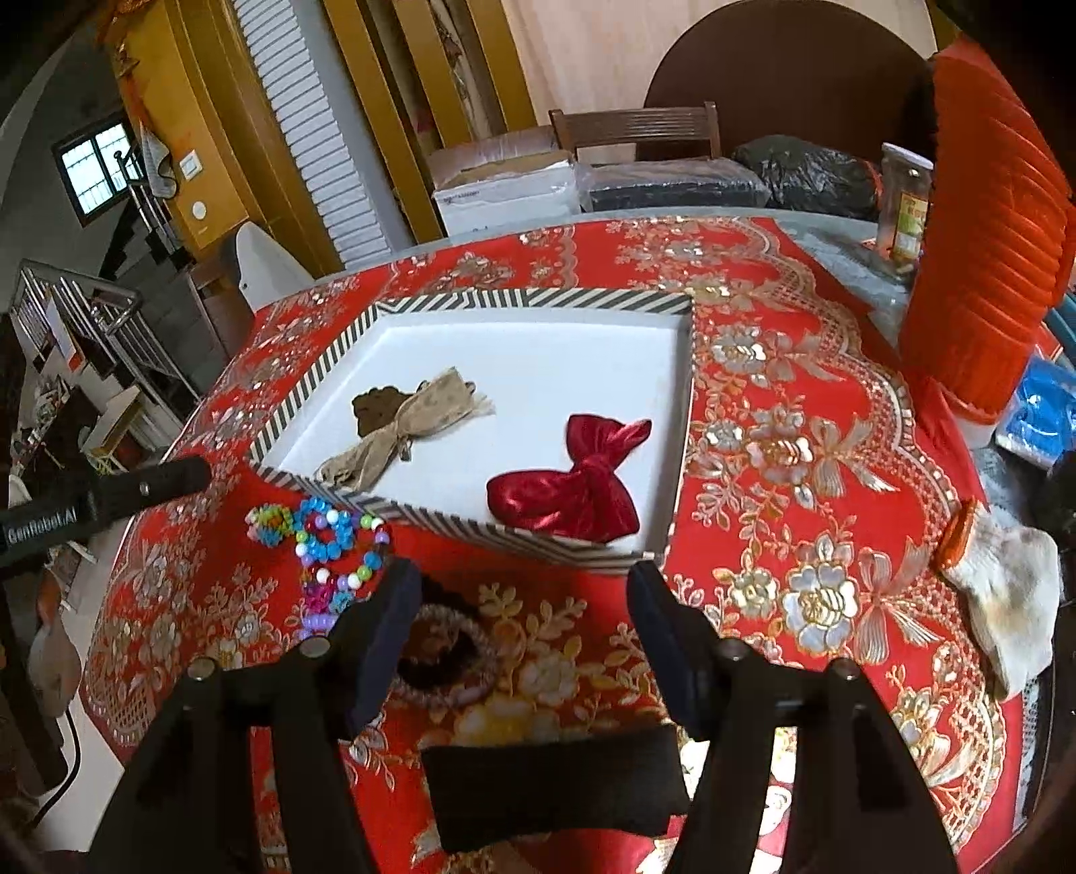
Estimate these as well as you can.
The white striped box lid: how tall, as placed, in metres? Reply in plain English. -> The white striped box lid rises 0.030 m from the table.
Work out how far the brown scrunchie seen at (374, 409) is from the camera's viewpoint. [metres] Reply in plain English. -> The photo places the brown scrunchie seen at (374, 409) at a depth of 0.305 m.
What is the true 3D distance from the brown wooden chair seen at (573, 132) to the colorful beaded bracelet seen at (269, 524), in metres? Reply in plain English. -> The direct distance between the brown wooden chair seen at (573, 132) and the colorful beaded bracelet seen at (269, 524) works out to 0.929 m.
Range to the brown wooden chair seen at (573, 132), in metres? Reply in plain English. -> The camera depth at the brown wooden chair seen at (573, 132) is 0.687 m.
